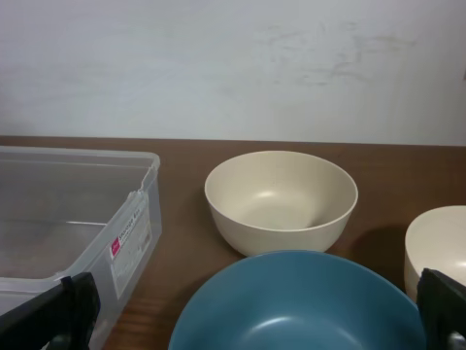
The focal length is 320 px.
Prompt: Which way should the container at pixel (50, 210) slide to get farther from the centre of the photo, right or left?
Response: left

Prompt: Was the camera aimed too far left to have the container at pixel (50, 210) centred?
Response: no

